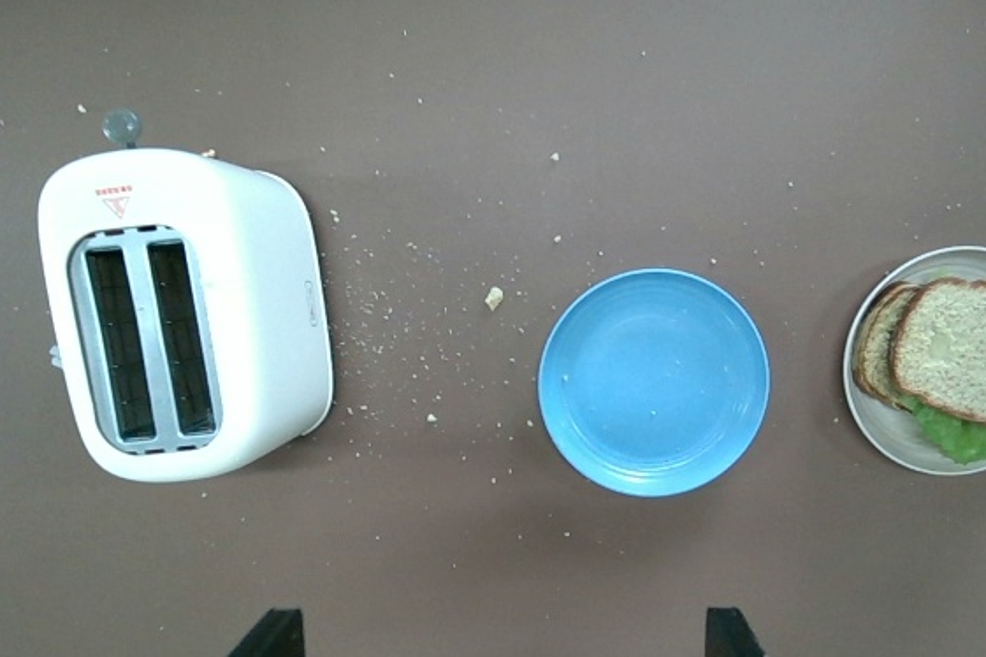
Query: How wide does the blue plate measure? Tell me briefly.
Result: 19.6 cm
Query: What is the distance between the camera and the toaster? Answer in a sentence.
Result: Its depth is about 45.2 cm.
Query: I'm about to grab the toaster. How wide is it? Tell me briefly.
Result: 18.7 cm
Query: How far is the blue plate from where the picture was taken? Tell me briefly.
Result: Maybe 59.8 cm.
